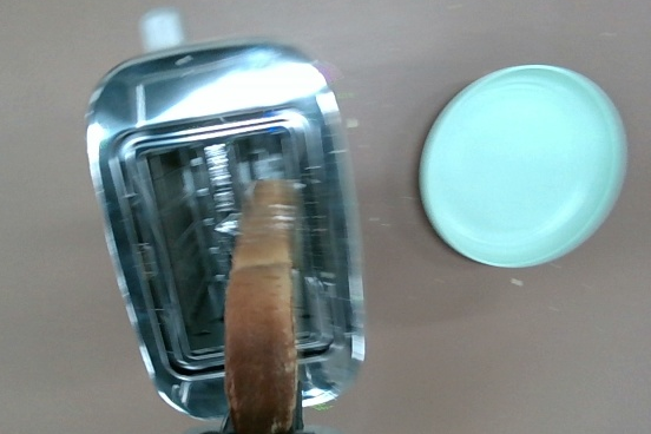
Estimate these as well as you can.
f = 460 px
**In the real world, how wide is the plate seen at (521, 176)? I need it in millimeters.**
207 millimeters

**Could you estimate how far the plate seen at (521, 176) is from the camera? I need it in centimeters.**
46.3 centimeters

